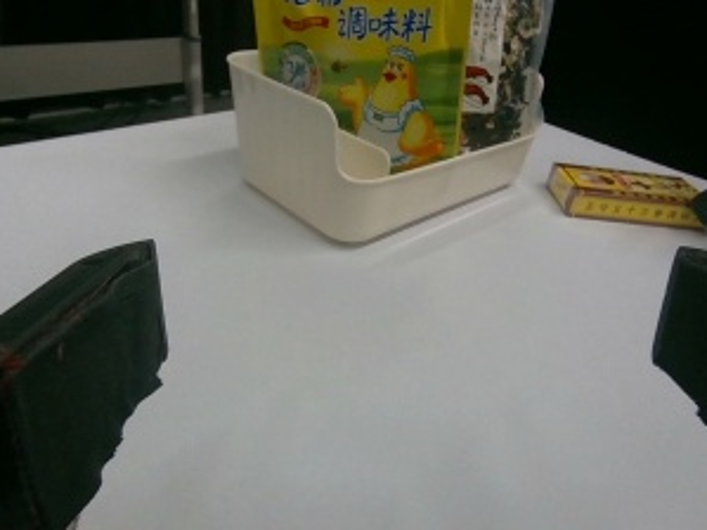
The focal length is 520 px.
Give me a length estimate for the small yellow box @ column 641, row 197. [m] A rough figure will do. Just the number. 0.11
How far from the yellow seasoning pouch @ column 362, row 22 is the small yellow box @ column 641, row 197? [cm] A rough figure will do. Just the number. 26
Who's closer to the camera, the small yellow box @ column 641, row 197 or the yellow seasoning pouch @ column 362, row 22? yellow seasoning pouch
